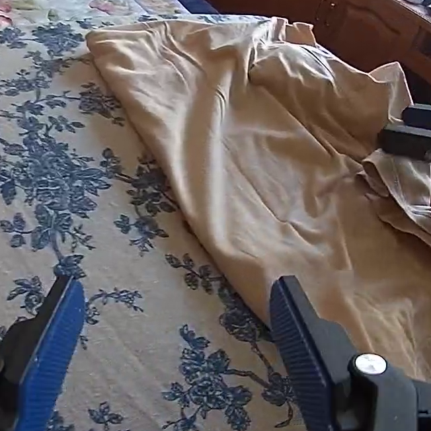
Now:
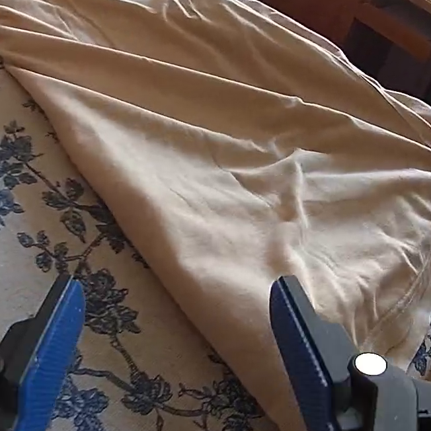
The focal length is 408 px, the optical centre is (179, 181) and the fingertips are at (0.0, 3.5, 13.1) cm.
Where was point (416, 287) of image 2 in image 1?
out of view
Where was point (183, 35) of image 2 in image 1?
[269, 84]
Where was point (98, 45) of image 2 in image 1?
[202, 88]
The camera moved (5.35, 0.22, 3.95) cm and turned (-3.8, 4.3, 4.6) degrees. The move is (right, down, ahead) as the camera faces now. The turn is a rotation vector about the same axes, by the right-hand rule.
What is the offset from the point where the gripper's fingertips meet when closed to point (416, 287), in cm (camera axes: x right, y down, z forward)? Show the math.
In image 1: out of view, so can't triangulate
Estimated depth ≈ 17.7 cm
Right of the camera ≈ 12.0 cm
Down from the camera ≈ 5.4 cm
Offset = (right, down, depth) - fingertips = (12.0, 5.4, 17.7) - (0.0, 3.5, 13.1) = (12.0, 1.9, 4.6) cm
Is that point where the fingertips would close? no
